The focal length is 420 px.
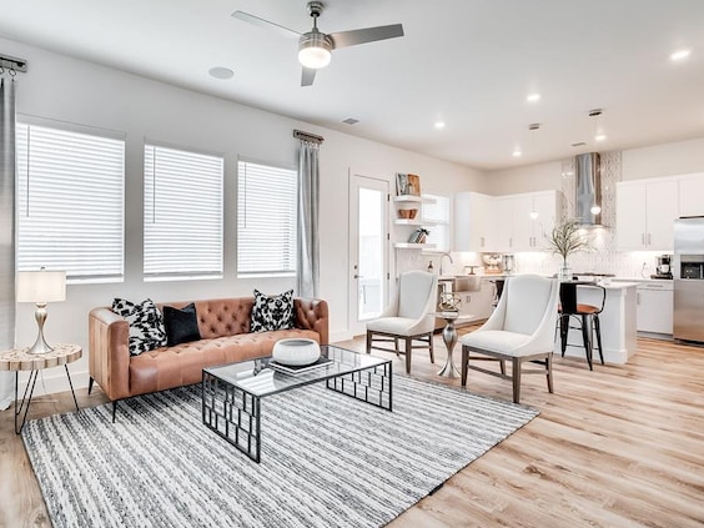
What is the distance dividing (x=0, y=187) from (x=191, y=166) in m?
1.65

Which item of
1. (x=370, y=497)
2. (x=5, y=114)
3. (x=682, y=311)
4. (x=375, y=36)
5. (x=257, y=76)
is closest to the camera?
(x=370, y=497)

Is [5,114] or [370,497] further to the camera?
[5,114]

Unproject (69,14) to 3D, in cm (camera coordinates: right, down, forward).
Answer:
(-207, -183, 298)

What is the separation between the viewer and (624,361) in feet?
15.8

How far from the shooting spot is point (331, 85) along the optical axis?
426cm

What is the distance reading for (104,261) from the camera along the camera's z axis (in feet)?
12.8

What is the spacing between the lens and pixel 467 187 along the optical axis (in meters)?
8.32

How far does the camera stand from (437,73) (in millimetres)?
3988

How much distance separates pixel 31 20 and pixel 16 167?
3.78 feet

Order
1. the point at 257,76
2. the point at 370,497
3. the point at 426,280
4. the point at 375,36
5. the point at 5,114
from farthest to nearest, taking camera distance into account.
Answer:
the point at 426,280 → the point at 257,76 → the point at 5,114 → the point at 375,36 → the point at 370,497

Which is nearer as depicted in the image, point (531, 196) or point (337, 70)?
point (337, 70)

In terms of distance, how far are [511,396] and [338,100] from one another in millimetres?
3534

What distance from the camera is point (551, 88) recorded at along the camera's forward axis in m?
4.35

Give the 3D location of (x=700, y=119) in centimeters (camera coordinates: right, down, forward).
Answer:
(450, -187, 536)

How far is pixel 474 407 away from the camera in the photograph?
135 inches

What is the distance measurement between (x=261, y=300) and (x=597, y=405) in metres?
3.25

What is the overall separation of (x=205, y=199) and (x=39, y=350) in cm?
214

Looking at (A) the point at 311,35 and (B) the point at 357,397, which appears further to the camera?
(B) the point at 357,397

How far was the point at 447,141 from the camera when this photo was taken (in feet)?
21.2

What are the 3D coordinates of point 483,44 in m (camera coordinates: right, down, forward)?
(1.10, -1.84, 3.44)

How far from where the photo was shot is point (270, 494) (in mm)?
2198

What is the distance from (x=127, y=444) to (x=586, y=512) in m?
2.68
